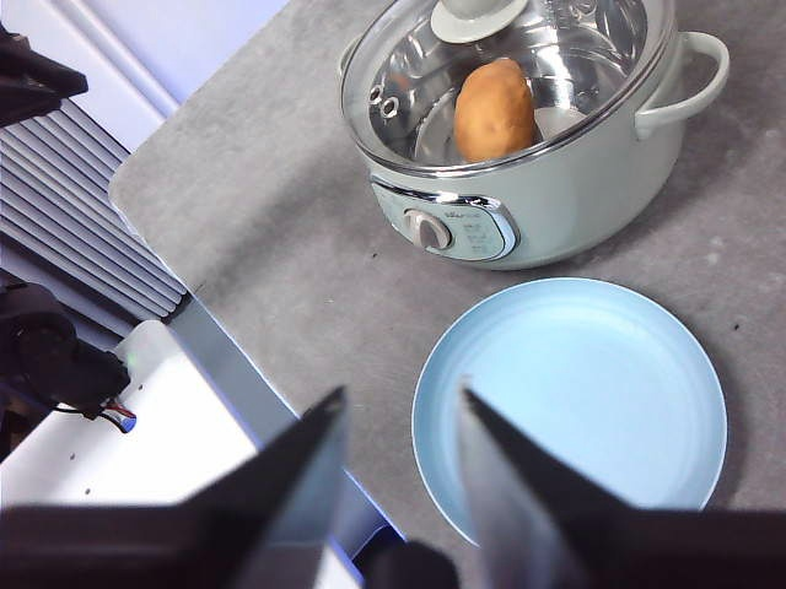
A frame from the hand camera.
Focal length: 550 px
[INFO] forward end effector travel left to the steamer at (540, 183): 23.9 centimeters
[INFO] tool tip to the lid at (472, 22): 32.2 centimeters
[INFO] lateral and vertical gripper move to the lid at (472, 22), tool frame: 4.7 centimeters to the right; 10.7 centimeters up
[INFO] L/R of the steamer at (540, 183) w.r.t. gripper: right
